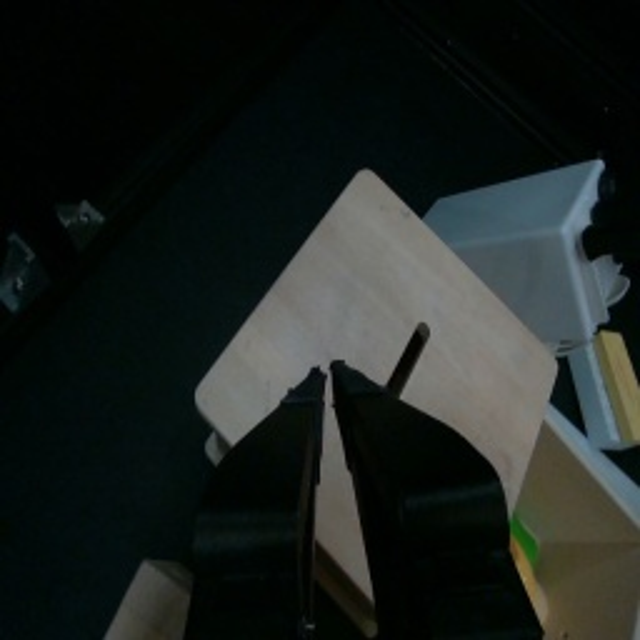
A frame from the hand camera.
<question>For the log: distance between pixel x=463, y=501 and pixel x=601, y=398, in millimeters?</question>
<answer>339 millimeters.</answer>
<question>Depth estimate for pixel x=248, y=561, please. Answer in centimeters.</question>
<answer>6.9 centimeters.</answer>
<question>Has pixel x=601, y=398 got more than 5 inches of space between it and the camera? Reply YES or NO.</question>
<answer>YES.</answer>
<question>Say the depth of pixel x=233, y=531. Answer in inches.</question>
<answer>2.8 inches.</answer>
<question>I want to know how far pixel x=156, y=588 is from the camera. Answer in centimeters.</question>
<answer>13.2 centimeters.</answer>
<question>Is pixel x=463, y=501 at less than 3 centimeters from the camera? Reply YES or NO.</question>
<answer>NO.</answer>
